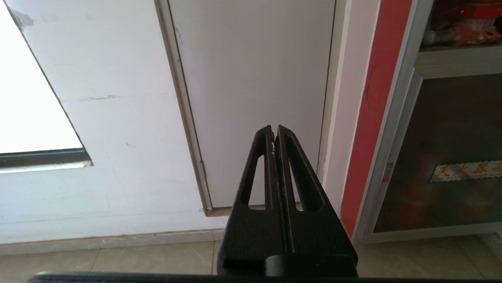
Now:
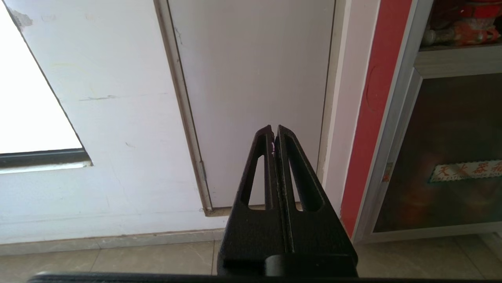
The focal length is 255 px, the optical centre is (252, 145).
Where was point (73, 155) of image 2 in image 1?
[74, 155]
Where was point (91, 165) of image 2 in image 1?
[92, 165]
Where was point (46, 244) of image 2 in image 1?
[46, 244]
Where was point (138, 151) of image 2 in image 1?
[138, 151]
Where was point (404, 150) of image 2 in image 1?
[404, 150]
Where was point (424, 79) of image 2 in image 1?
[424, 79]
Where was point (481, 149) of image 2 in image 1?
[481, 149]
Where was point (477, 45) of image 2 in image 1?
[477, 45]
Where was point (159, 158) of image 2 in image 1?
[160, 158]
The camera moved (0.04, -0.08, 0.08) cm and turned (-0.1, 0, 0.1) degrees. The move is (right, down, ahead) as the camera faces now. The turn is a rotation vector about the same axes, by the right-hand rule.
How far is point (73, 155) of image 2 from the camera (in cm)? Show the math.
Same point in image 1: (74, 155)
Lens distortion: small
Without the rotation = (74, 155) rotated by (0.1, 0, -0.1) degrees = (74, 155)
Parallax in x = 74 - 73 = 1 px, too small to triangulate
Estimated depth ≈ 107.1 cm
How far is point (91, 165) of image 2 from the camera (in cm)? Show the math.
Same point in image 1: (92, 165)
Lens distortion: small
Without the rotation = (92, 165) rotated by (0.1, 0, -0.1) degrees = (92, 165)
Parallax in x = 92 - 91 = 1 px, too small to triangulate
Estimated depth ≈ 106.5 cm
